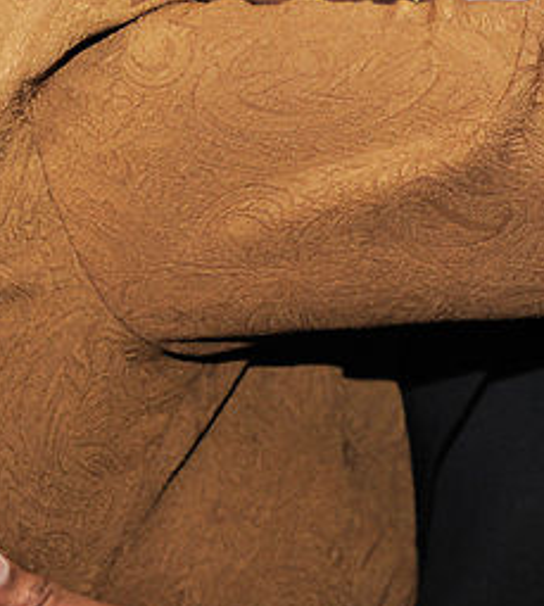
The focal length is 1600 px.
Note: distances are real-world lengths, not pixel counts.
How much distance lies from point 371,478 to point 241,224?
0.33 m

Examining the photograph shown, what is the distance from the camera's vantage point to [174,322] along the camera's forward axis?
3.31ft

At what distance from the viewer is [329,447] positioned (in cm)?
120

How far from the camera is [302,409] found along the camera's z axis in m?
1.18

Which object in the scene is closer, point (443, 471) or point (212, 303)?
point (212, 303)

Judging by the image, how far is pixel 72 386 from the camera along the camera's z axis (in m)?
1.04

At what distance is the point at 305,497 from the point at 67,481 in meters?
0.19

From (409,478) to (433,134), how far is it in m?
0.39

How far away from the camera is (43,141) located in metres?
1.01

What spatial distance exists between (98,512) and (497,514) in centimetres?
32

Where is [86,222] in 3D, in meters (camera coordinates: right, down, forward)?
(-0.12, -0.05, 1.00)

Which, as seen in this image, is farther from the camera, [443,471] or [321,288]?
[443,471]

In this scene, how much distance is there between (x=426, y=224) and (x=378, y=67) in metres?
0.10

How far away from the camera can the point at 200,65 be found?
100 centimetres

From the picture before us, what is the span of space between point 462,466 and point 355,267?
31cm

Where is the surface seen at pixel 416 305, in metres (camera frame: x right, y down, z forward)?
(0.09, 0.00, 1.01)

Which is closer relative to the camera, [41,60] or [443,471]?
[41,60]

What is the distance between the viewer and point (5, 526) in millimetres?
1096

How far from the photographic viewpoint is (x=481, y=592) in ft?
4.07

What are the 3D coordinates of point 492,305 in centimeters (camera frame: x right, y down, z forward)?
(14, 0, 101)

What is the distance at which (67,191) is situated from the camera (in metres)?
1.00
